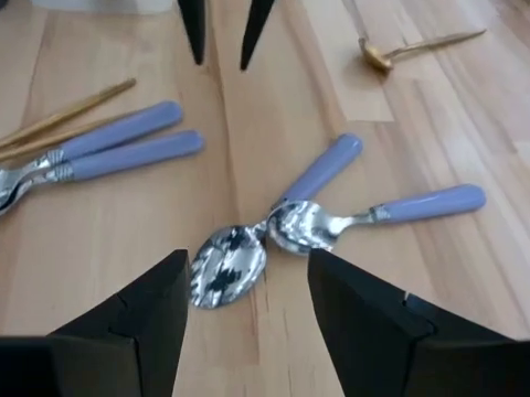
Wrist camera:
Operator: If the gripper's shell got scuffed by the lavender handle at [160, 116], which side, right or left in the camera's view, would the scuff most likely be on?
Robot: left
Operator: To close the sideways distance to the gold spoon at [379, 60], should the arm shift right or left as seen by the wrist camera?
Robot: right
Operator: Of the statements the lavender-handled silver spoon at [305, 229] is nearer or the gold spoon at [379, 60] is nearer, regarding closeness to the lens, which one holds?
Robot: the lavender-handled silver spoon is nearer
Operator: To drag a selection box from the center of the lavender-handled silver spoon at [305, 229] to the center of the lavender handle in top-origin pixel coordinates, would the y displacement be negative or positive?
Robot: negative
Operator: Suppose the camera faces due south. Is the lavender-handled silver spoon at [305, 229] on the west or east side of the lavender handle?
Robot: west
